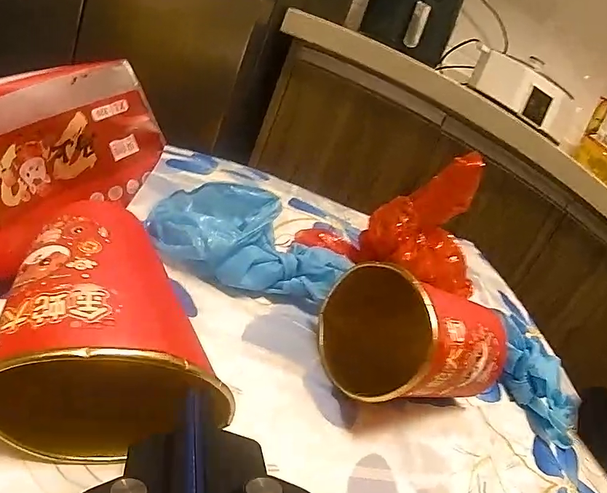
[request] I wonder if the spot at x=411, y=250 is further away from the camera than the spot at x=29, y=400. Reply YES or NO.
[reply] YES.
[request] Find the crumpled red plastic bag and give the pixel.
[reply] x=421, y=225
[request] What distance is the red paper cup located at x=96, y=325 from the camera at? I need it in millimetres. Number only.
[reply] 105
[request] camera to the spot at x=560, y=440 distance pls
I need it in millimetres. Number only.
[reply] 264
